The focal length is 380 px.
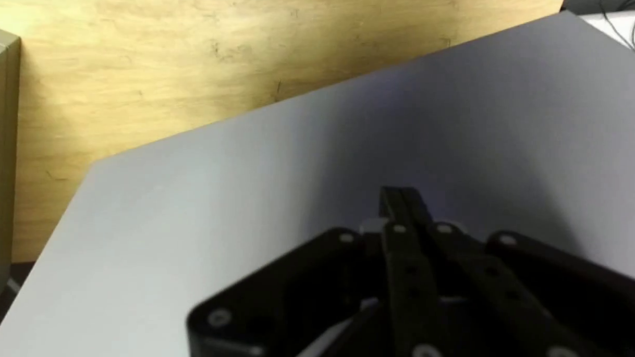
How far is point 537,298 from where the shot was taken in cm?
8.5

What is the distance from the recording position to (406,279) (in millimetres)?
91

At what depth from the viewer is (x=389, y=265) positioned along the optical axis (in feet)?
0.326

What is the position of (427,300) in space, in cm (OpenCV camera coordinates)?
(2.4, 2.7, 8.3)

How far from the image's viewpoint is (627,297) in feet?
0.308

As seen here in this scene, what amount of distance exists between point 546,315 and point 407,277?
0.096 feet

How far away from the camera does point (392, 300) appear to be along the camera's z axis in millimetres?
85

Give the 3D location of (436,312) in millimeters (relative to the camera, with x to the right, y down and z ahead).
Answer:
(25, 28, 79)

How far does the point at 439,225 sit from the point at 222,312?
8.1 centimetres

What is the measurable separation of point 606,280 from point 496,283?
0.034 metres

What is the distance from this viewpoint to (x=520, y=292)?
8.8 cm

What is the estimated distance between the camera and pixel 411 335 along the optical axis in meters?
0.074

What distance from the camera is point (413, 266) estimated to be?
9.7 cm

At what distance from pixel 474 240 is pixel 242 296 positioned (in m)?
0.076

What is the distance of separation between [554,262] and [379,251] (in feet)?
0.163

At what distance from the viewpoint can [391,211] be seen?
14.5cm

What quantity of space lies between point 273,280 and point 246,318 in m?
0.015

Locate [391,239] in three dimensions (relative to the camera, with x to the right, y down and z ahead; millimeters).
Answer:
(23, 19, 120)

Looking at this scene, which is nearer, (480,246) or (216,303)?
(216,303)
